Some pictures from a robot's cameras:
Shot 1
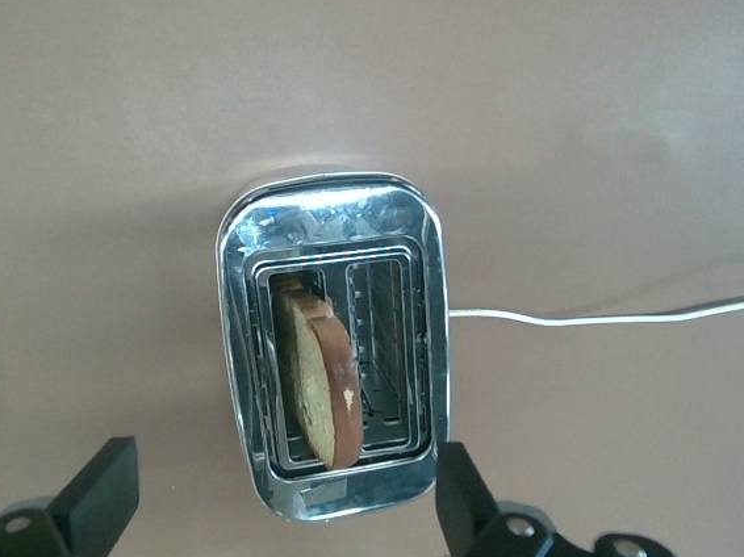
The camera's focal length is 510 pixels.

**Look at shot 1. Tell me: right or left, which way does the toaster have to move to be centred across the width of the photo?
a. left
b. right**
b

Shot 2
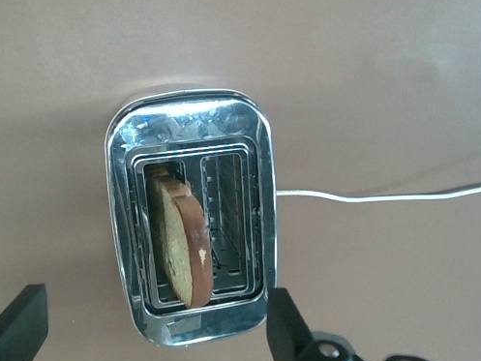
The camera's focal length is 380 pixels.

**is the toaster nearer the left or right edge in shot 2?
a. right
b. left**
b

